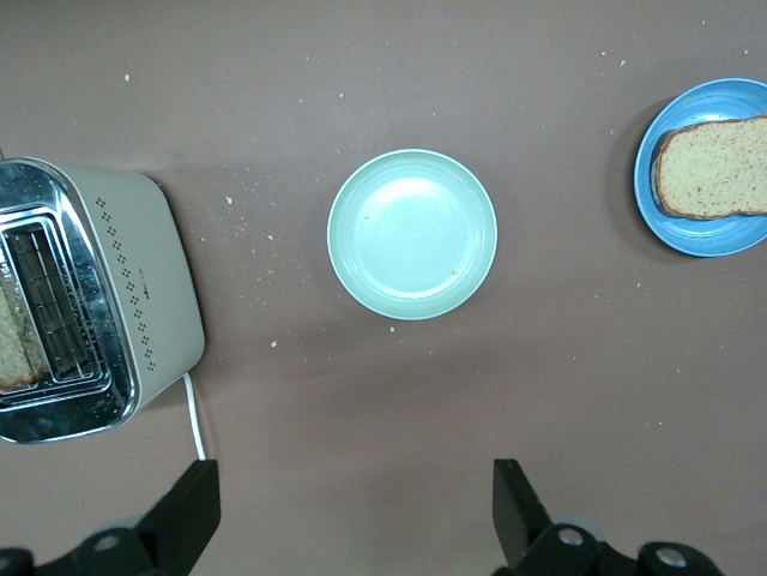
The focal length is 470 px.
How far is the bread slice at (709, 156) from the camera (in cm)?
54.0
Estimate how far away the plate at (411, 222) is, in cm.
55.3
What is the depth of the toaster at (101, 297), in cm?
43.9
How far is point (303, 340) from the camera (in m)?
0.590
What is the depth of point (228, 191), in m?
0.555
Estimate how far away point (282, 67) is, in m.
0.530
